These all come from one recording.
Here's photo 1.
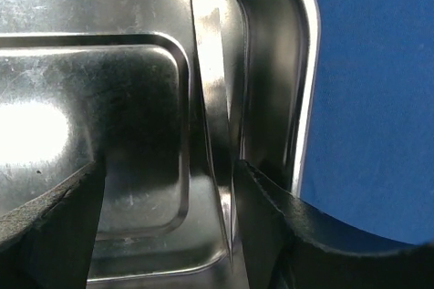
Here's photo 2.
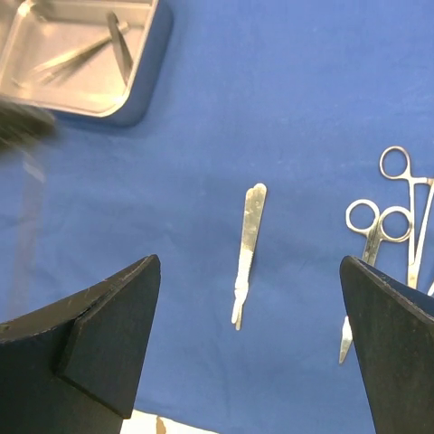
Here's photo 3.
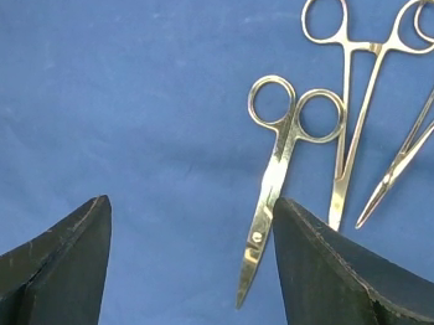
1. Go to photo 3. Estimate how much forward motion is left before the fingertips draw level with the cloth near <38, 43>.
around 0.175 metres
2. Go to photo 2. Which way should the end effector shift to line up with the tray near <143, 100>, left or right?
left
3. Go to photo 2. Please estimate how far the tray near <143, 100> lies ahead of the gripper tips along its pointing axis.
around 0.243 metres
